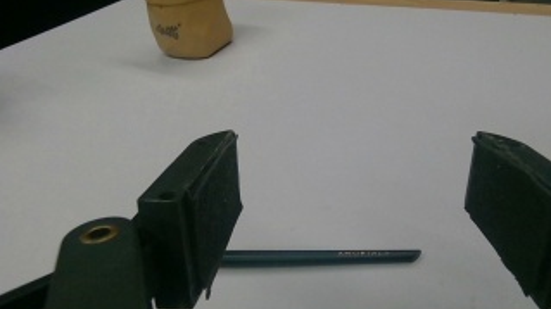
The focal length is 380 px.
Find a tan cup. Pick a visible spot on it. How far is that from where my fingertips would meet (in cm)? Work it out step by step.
Where the fingertips would meet: pixel (353, 170), depth ≈ 11.2 cm
Tan cup: pixel (190, 26), depth ≈ 36.9 cm
Forward = object depth - fingertip depth = 36.9 - 11.2 = 25.7 cm
Right of the fingertips ≈ -14.0 cm
Down from the fingertips ≈ -12.6 cm
Total distance = sqrt(forward^2 + right^2 + down^2) = sqrt(25.7^2 + (-14.0)^2 + (-12.6)^2) = 31.9 cm
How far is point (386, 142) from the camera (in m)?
0.244
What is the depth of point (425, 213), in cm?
19.3
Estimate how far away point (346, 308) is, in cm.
15.9
